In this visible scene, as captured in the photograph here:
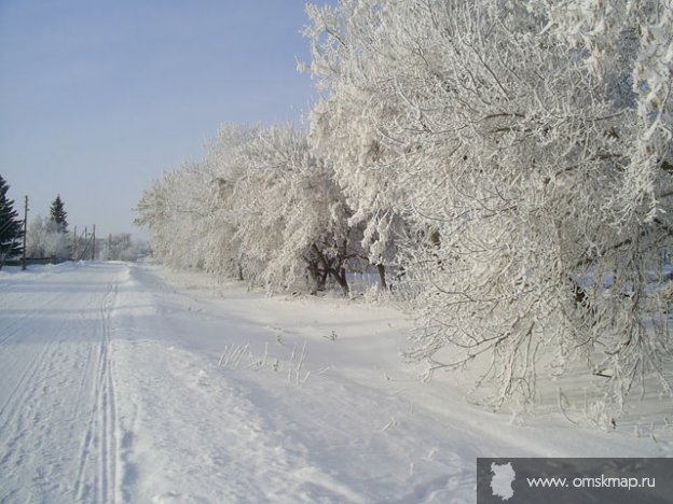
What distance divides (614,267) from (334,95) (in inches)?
370

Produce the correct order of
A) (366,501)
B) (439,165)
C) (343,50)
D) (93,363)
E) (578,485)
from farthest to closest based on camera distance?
(343,50) → (93,363) → (439,165) → (578,485) → (366,501)

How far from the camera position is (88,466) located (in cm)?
416

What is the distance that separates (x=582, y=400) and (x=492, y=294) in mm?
2344

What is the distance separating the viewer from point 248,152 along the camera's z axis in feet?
76.3

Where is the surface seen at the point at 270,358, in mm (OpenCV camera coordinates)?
(-1278, 2046, 8922)

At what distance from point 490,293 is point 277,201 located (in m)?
13.9

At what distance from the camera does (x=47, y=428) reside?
501 cm

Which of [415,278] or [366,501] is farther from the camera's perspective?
[415,278]

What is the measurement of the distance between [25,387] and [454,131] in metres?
6.73

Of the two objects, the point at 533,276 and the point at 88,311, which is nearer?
the point at 533,276

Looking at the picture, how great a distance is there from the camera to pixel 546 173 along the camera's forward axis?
18.1 feet

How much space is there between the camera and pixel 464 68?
18.0ft

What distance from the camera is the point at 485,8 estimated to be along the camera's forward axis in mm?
8484

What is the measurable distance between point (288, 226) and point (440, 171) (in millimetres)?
12442

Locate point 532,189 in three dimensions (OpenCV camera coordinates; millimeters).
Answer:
(2311, -745, 5469)

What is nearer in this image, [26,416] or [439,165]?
[26,416]

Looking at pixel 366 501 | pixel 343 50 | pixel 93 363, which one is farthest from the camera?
pixel 343 50

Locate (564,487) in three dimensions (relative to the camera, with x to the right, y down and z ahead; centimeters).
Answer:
(220, 228, 447)

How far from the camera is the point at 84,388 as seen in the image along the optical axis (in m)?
6.51

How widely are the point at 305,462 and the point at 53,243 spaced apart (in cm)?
7375

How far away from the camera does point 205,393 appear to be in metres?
6.32

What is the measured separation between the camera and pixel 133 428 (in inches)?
199
